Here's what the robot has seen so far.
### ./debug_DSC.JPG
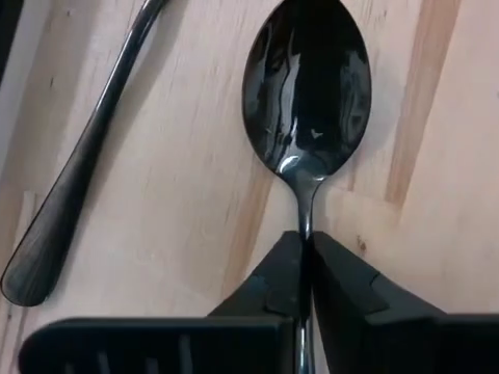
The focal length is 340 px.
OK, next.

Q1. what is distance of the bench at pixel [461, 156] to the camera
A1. 9.5 cm.

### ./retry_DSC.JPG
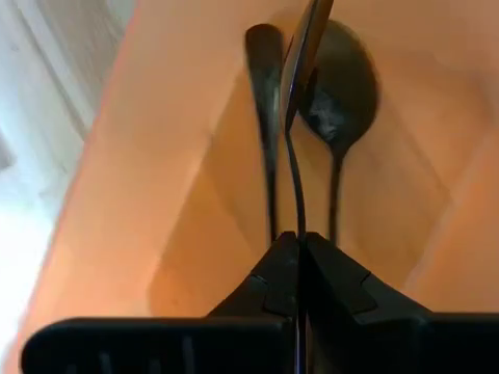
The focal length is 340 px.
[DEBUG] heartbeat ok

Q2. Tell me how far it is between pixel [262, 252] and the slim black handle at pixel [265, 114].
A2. 6.4 cm.

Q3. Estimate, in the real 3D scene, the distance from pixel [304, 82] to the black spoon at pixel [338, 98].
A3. 1.6 cm.

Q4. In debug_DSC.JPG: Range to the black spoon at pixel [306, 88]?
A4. 8.8 cm.

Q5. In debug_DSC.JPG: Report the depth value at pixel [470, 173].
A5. 9.5 cm.

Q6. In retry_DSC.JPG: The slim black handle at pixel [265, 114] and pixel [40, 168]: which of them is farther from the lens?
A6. Pixel [40, 168].

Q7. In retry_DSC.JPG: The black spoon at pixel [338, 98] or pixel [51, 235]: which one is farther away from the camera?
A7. Pixel [51, 235].

